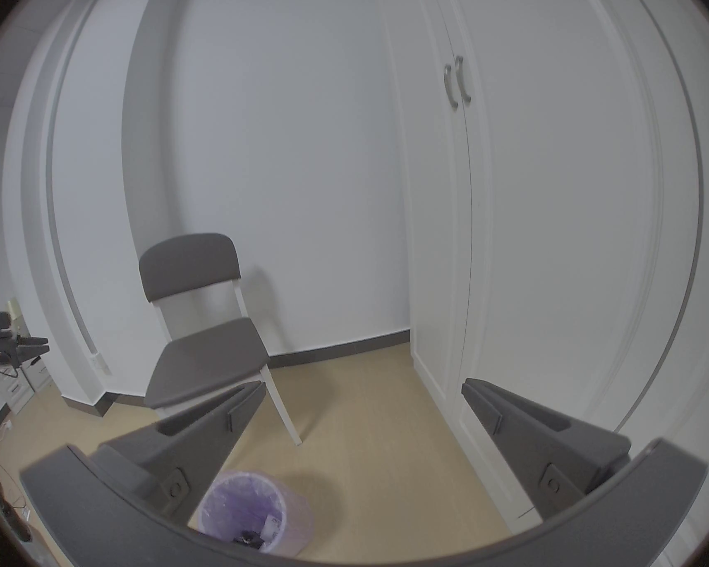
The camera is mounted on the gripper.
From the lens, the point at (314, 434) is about 29.3 in away.
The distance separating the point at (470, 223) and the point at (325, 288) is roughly 29.8 in.
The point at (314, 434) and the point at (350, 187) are 41.4 in apart.
